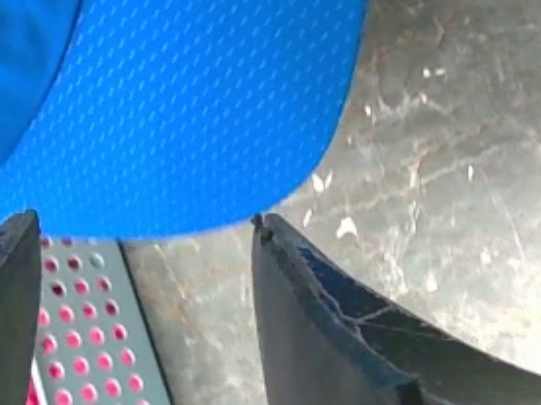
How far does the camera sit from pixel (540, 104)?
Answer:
28.2 centimeters
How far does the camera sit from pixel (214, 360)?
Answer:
41.0 centimeters
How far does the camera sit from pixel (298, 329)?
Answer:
10.7 centimeters
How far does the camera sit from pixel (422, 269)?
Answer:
31.9 centimeters
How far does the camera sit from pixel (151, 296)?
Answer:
44.7 centimeters
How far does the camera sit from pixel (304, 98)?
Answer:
21.9 centimeters
